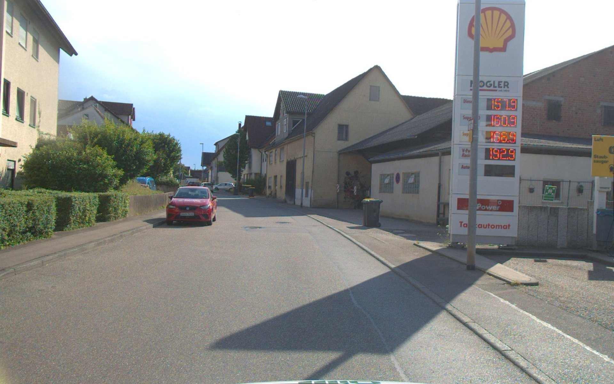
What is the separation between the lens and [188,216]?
64.1 feet

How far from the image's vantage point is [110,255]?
11.3 metres

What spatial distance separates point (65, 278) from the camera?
854 centimetres

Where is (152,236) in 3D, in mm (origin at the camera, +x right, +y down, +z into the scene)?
(-4796, 1374, 15543)

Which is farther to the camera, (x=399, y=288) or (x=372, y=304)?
(x=399, y=288)

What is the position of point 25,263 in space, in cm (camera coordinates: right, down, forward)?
(-508, 126, 914)

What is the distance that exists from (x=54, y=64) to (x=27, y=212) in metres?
16.6

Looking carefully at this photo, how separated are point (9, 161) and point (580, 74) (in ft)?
99.8

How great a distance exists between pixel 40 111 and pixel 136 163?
18.0 ft

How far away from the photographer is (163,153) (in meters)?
52.4

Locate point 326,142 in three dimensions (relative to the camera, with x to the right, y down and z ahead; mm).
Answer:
(1089, -3463, 40519)

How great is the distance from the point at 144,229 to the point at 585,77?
27189 mm

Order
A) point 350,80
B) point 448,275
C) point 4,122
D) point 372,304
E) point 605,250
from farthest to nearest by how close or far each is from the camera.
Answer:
1. point 350,80
2. point 4,122
3. point 605,250
4. point 448,275
5. point 372,304

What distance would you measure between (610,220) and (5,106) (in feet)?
64.4

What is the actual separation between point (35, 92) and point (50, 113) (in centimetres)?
316

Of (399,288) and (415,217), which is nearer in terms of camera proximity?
(399,288)

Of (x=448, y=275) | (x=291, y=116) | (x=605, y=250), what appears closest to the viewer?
(x=448, y=275)

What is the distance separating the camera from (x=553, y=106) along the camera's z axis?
100ft

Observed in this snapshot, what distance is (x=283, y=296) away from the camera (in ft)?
23.9

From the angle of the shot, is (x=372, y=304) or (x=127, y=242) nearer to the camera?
(x=372, y=304)

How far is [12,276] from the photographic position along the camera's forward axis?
27.6ft

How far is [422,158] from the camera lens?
24680 millimetres

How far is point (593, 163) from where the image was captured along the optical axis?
13114 mm
